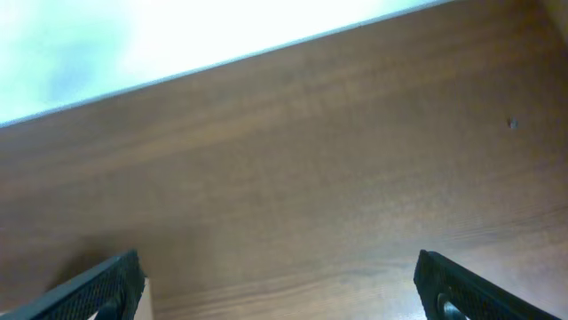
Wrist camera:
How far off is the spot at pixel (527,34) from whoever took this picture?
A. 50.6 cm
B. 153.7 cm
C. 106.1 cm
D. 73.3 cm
A.
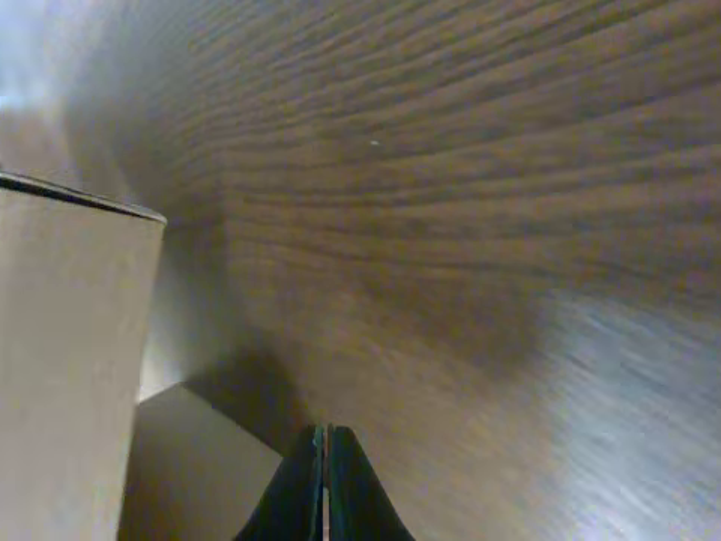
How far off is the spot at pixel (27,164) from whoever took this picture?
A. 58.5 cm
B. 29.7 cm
A.
